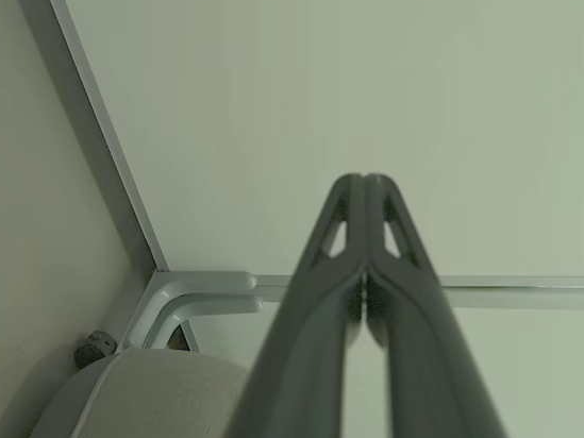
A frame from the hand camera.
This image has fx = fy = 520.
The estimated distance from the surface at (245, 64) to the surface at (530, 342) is 645mm.
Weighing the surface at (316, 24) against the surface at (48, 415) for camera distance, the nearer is the surface at (316, 24).
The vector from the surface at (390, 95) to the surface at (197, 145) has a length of 296mm.
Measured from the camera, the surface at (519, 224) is 757mm away.
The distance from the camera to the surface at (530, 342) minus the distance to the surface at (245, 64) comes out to 183mm.
